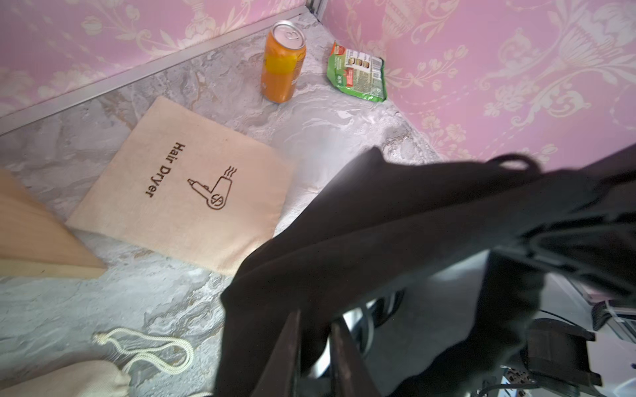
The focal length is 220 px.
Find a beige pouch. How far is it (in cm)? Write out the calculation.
Location: (188, 192)
Edge pixels: (158, 252), (218, 124)
Apparent size = √((218 - 158)² + (252 - 124)²) = 141 px
Actual size ≈ 20.4 cm
Distance from the camera = focal length · actual size / apparent size = 220 · 20.4 / 141 = 31.8 cm
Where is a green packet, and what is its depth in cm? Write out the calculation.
Location: (354, 69)
Edge pixels: (328, 63), (384, 83)
Apparent size = √((384 - 328)² + (83 - 63)²) = 59 px
Actual size ≈ 13.9 cm
Distance from the camera = focal length · actual size / apparent size = 220 · 13.9 / 59 = 51.8 cm
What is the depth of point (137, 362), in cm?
26.0
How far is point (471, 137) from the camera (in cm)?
54.2
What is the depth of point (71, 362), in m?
0.243
